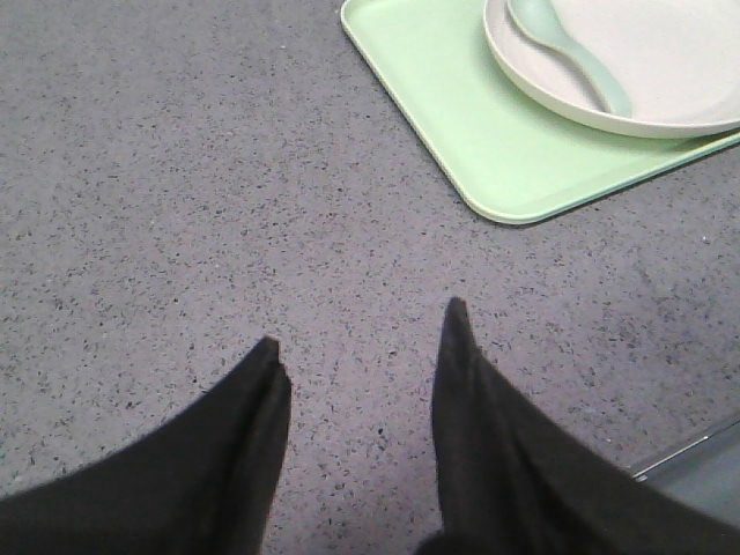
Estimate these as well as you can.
Which of the two, pixel [200, 500] or pixel [710, 491], is further from the camera?
=> Pixel [710, 491].
Pixel [43, 414] is how far from the camera?
=> Around 11.4 inches.
Report the point-to-point distance between pixel [303, 38] and pixel [710, 491].
=> Around 16.2 inches.
What's the depth of pixel [303, 38] in this frame?
=> Around 18.4 inches.
Determine the additional camera distance of pixel [635, 36] over pixel [615, 470].
=> Around 14.6 inches.
Can you tell how far pixel [701, 73] is from the camera?
=> Around 16.5 inches.
